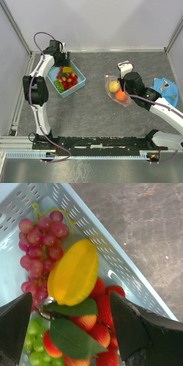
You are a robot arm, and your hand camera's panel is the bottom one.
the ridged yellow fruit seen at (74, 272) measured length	8.5 cm
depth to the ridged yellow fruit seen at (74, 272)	17.5 cm
